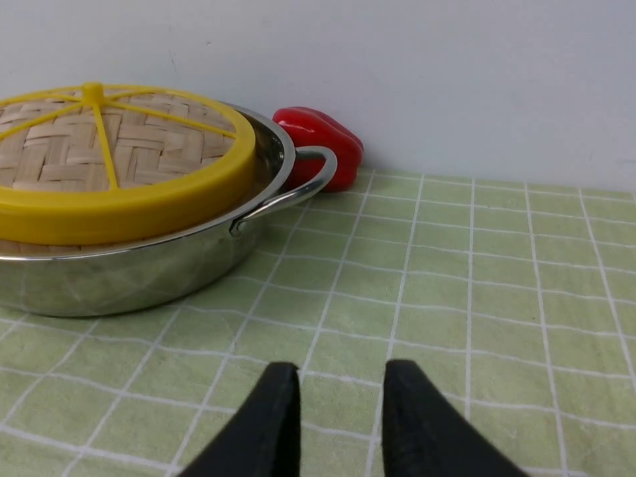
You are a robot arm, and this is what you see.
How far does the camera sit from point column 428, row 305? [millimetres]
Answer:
I'd say 401 millimeters.
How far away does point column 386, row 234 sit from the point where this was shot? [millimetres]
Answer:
Looks like 482 millimeters.
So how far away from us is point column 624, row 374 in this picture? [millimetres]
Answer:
Roughly 347 millimeters from the viewpoint.
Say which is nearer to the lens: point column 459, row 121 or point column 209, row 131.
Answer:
Point column 209, row 131, by the look of it.
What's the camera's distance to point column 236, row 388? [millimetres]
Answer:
Estimated at 333 millimeters.
